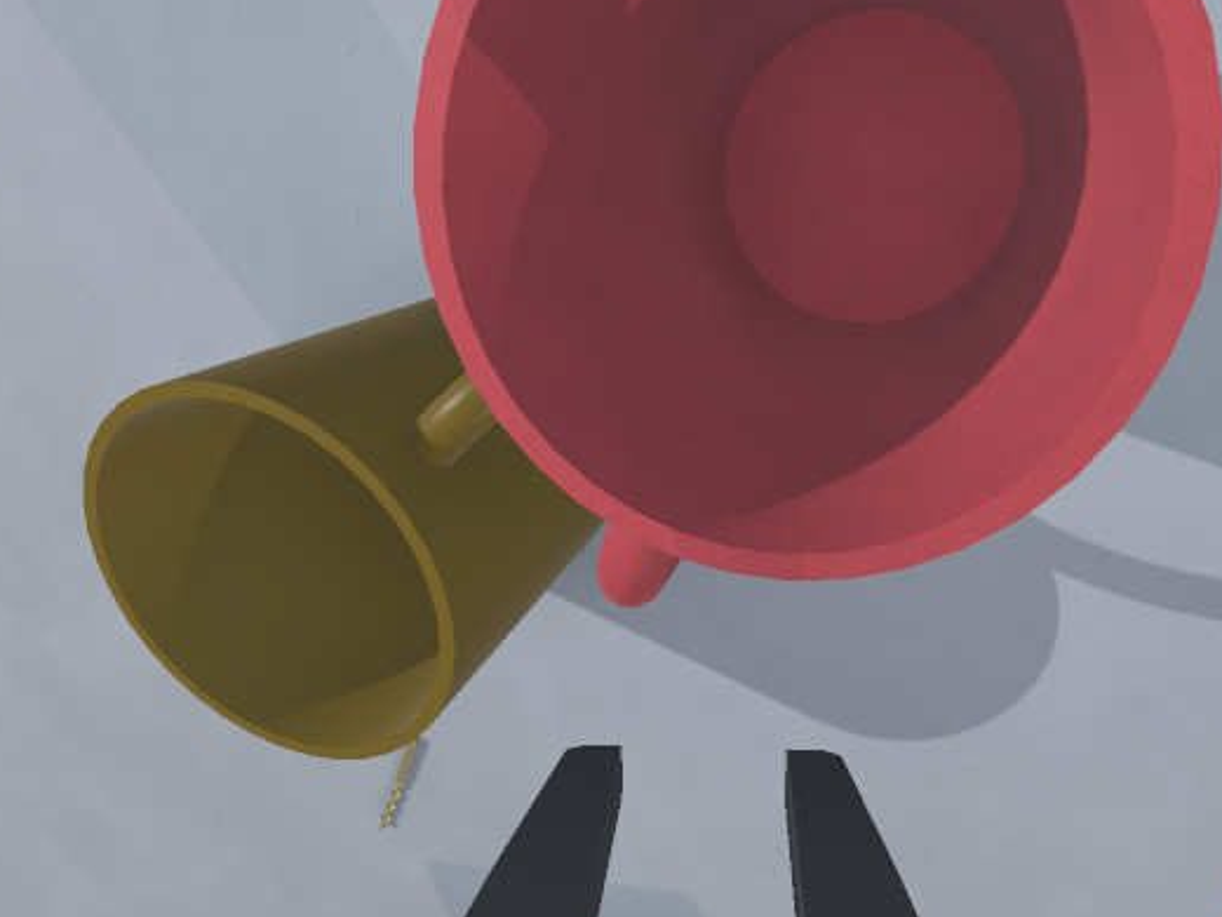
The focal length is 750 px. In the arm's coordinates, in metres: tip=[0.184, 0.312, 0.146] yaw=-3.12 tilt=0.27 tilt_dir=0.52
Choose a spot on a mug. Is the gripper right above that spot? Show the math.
Mug: at (816, 205)
Spot straight below the gripper: (823, 444)
Offset right in the picture: about -0.004 m
Offset up in the picture: about 0.057 m
Picture right, in the arm's axes = (cos(yaw), sin(yaw)) = (cos(-3.12), sin(-3.12)) = (-1.000, -0.022)
Picture up, in the arm's axes = (-sin(yaw), cos(yaw)) = (0.022, -1.000)
Move = offset right * picture right + offset up * picture up = -0.004 * (-1.000, -0.022) + 0.057 * (0.022, -1.000) = (0.005, -0.057) m
New position = tip + move = (0.184, 0.312) + (0.005, -0.057) = (0.189, 0.255) m
Distance to move = sqrt(0.005^2 + (-0.057)^2) = 0.057 m
Lined up (within 0.02 m)? 0.057 >= 0.02, so no
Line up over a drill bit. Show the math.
Drill bit: at (400, 779)
Spot straight below the gripper: (823, 444)
Offset right in the picture: about -0.145 m
Offset up in the picture: about -0.148 m
Picture right, in the arm's axes = (cos(yaw), sin(yaw)) = (cos(-3.12), sin(-3.12)) = (-1.000, -0.022)
Picture up, in the arm's axes = (-sin(yaw), cos(yaw)) = (0.022, -1.000)
Move = offset right * picture right + offset up * picture up = -0.145 * (-1.000, -0.022) + (-0.148) * (0.022, -1.000) = (0.142, 0.151) m
New position = tip + move = (0.184, 0.312) + (0.142, 0.151) = (0.326, 0.463) m
Distance to move = sqrt(0.142^2 + 0.151^2) = 0.207 m
Already lined up (within 0.02 m)? 0.207 >= 0.02, so no
